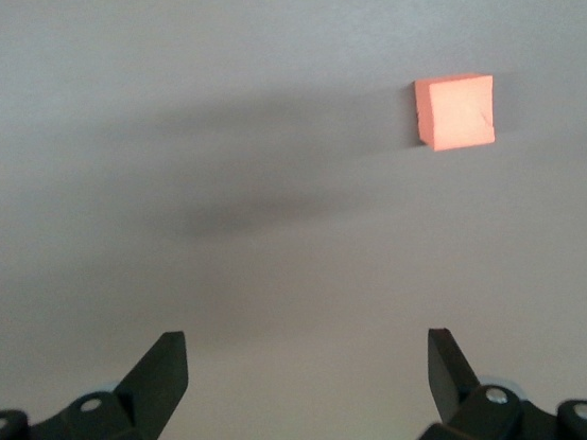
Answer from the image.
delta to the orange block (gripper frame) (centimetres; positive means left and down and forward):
[-12.7, -10.3, +23.5]
